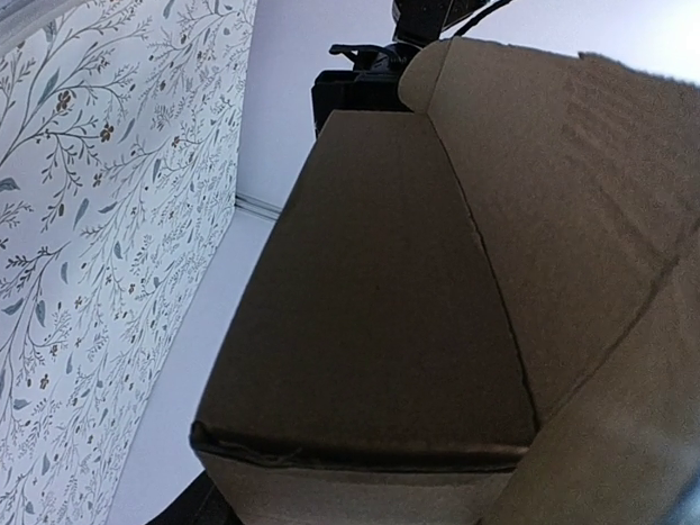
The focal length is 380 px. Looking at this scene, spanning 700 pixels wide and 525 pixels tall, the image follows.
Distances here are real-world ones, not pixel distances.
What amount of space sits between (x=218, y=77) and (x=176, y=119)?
0.113 metres

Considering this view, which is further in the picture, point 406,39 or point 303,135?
point 303,135

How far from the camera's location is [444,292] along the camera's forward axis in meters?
0.068

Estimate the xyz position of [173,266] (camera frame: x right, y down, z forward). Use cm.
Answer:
(-30.9, 0.8, 62.5)

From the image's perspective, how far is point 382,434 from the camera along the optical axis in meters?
0.046

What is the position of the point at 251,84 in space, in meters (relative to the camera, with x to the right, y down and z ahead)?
(-0.191, -0.341, 0.668)

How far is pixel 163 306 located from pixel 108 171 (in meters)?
0.368

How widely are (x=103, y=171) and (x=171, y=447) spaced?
1.923 feet

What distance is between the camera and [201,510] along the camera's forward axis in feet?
0.200

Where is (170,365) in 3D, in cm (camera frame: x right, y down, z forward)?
(-38.3, 21.9, 73.5)

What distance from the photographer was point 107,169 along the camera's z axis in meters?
0.315

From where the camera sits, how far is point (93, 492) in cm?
45.8

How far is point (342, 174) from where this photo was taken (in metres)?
0.103

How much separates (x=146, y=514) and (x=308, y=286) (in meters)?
0.803

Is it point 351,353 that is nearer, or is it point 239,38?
point 351,353

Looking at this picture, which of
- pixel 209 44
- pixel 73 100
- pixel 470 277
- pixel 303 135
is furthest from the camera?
pixel 303 135

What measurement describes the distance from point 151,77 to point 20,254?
21.4cm

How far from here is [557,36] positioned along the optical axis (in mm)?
510

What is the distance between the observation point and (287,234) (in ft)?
0.259

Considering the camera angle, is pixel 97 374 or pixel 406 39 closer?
pixel 406 39

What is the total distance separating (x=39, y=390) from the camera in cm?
28.5

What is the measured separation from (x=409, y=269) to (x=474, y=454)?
3.8 cm

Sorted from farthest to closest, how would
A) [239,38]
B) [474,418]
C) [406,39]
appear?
[239,38], [406,39], [474,418]
